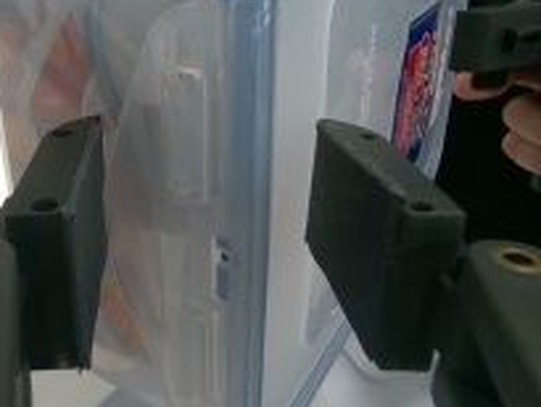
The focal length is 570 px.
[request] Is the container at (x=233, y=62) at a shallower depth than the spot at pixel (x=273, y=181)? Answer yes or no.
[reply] yes
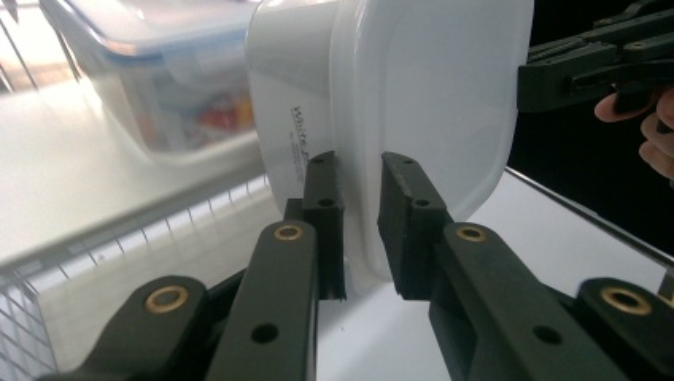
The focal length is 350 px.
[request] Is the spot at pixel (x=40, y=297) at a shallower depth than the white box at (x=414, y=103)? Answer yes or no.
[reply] no
